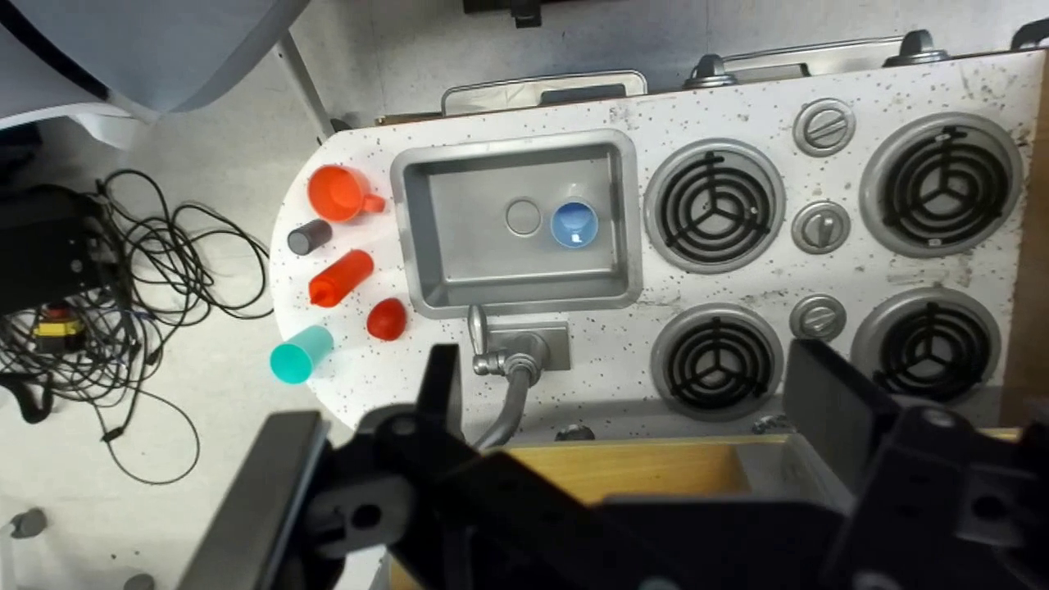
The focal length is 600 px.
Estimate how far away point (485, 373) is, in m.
0.614
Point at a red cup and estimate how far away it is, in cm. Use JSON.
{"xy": [336, 194], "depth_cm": 60.2}
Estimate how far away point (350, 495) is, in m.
0.111
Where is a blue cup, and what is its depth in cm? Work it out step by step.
Position in the image: (574, 223)
Opposite edges: (551, 224), (597, 224)
Span in the image = 597 - 551 = 46 px
True span: about 4.7 cm
Depth = focal length * true span / span in the image = 600 * 4.7 / 46 = 61.3 cm
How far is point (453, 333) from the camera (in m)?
0.648
